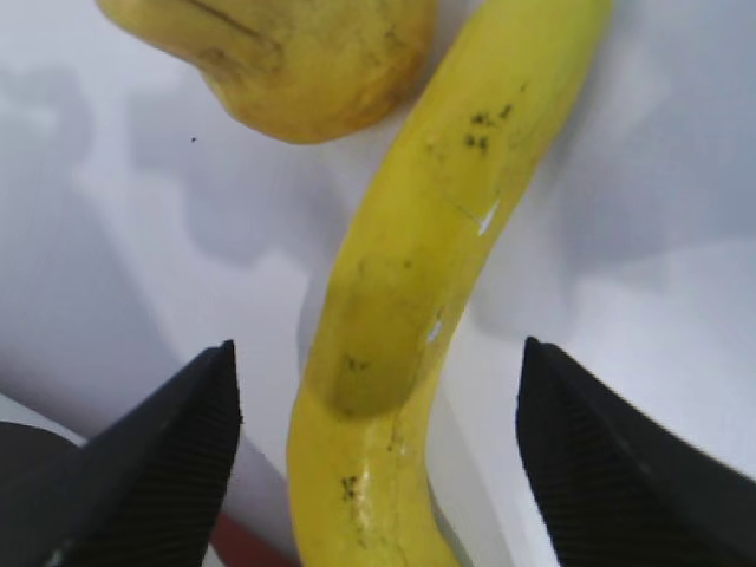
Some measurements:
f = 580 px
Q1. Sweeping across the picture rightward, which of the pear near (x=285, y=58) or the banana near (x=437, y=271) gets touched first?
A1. the pear

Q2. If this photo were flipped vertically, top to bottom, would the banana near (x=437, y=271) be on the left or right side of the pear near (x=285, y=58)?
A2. right

